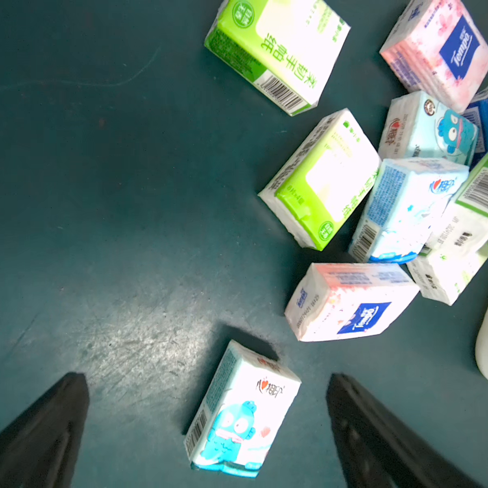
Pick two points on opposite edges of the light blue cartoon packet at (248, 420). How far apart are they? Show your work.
Real size ≈ 5.3 cm
Edges: (203, 399), (275, 433)
Size in the image = √((275 - 203)² + (433 - 399)²) = 80 px
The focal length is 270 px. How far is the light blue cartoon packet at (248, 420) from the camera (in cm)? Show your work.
Distance = focal length × real size / size in the image = 270 × 5.3 / 80 = 17.9 cm
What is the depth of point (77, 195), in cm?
15.5
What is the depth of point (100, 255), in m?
0.163
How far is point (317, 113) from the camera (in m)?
0.194
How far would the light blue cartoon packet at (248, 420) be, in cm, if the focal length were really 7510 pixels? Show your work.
Distance = focal length × real size / size in the image = 7510 × 5.3 / 80 = 497.5 cm
